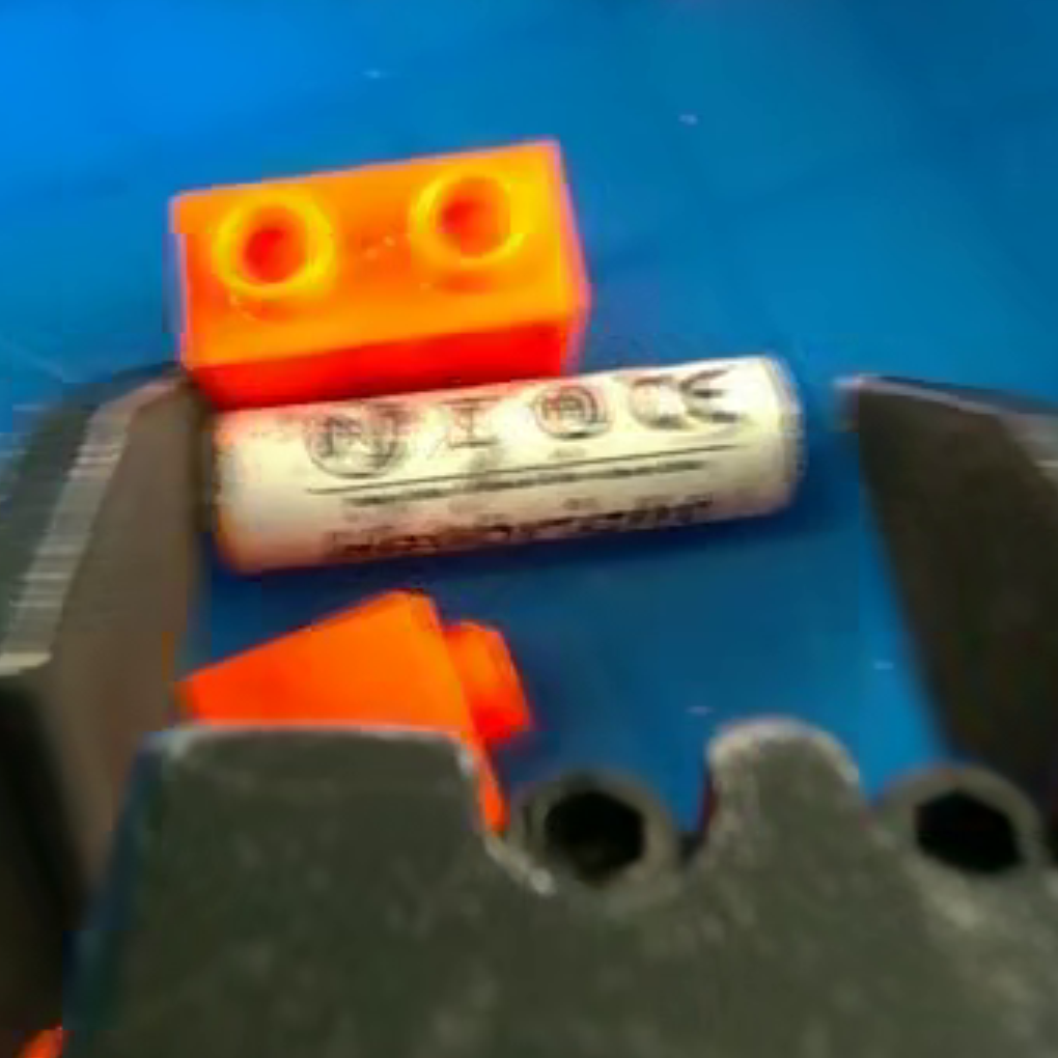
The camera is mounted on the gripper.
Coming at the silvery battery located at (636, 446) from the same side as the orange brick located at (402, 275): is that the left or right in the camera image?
left
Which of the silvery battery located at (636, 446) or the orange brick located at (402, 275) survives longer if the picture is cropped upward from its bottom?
the orange brick
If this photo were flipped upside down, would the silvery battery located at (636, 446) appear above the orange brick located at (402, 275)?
yes
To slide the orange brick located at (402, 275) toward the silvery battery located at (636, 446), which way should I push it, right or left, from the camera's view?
right
